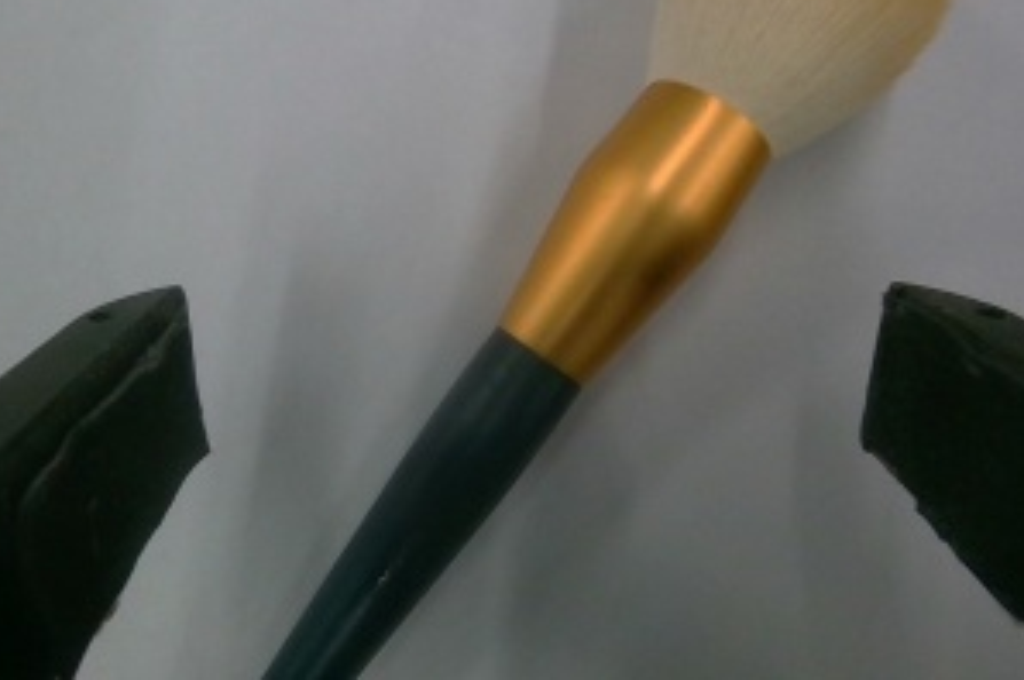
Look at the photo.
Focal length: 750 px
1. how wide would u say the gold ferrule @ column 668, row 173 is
2.2 cm
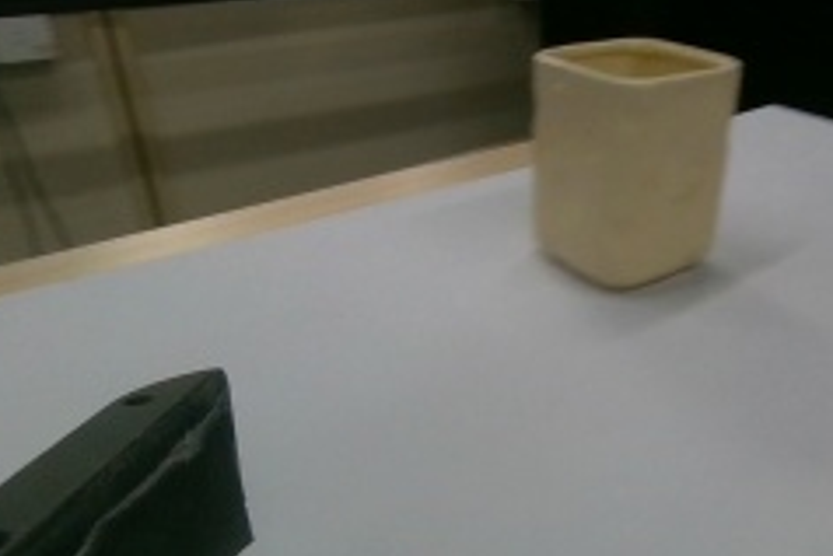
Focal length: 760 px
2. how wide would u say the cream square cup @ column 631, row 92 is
9.7 cm
